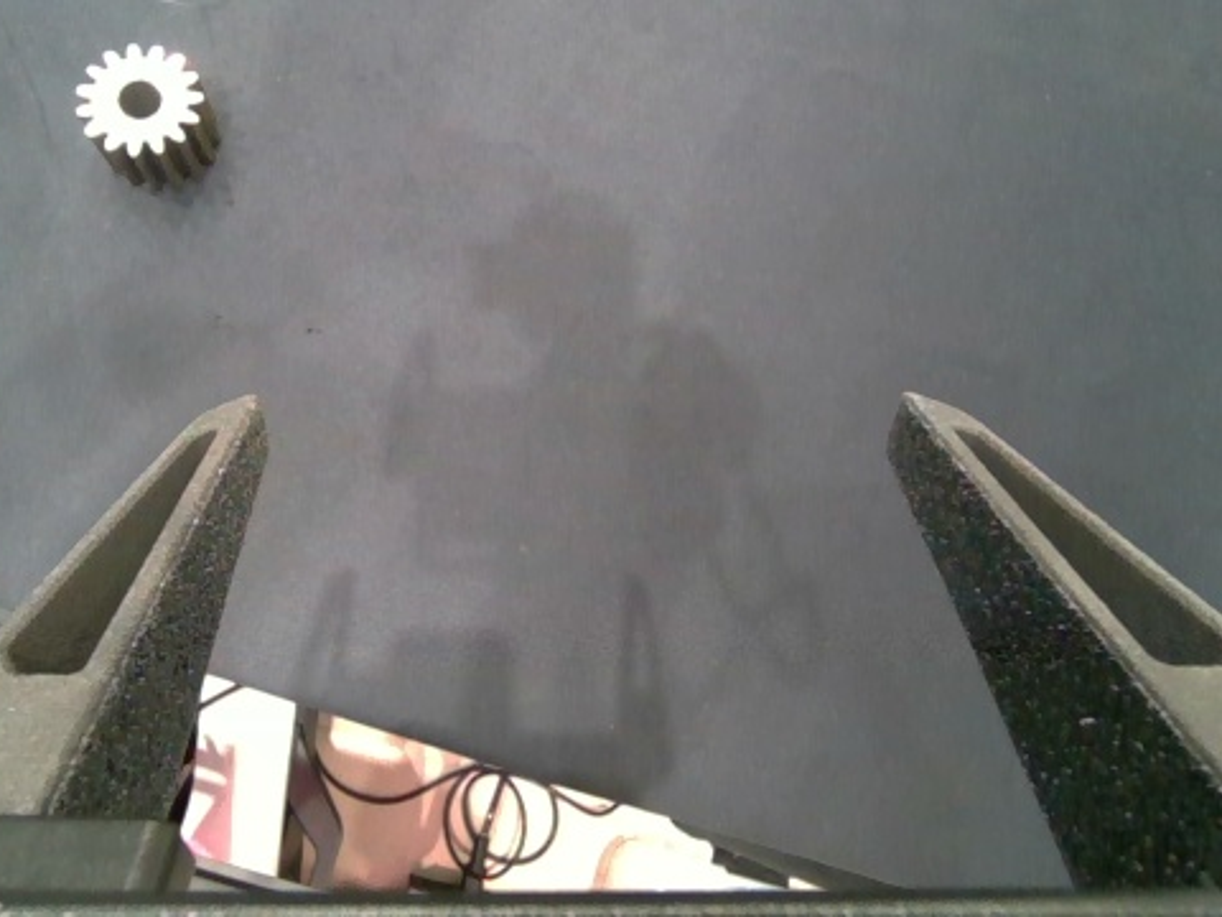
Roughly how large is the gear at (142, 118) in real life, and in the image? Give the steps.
Actual size ≈ 4.1 cm
Opposite edges: (93, 140), (205, 91)
Size in pixels = √((205 - 93)² + (140 - 91)²) = 122 px
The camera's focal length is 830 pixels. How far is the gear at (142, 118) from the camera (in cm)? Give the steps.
Distance from the camera = focal length × actual size / size in pixels = 830 × 4.1 / 122 = 27.9 cm
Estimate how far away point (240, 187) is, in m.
0.303
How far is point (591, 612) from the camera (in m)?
0.290
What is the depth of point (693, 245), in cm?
31.5
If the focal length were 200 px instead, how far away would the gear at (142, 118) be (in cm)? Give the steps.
Distance from the camera = focal length × actual size / size in pixels = 200 × 4.1 / 122 = 6.7 cm
